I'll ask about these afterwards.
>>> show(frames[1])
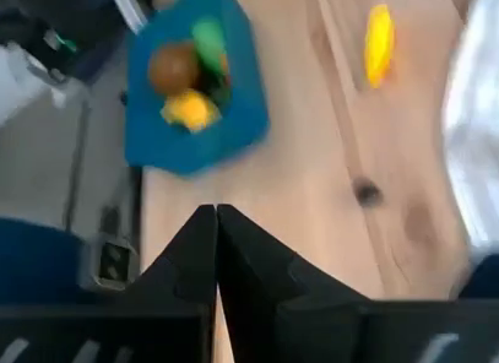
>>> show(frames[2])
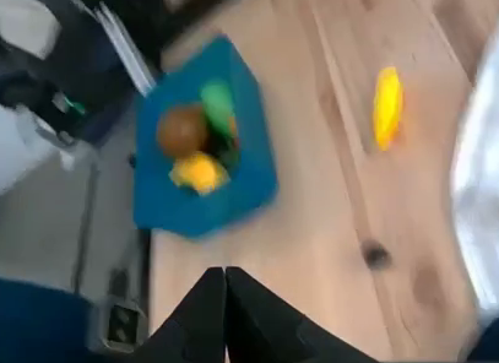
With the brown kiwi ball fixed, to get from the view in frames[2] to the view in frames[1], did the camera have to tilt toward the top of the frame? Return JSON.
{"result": "no"}
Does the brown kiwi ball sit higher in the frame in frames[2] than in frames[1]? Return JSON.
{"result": "no"}
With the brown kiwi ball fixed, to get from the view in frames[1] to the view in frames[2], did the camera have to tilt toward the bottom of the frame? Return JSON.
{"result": "no"}
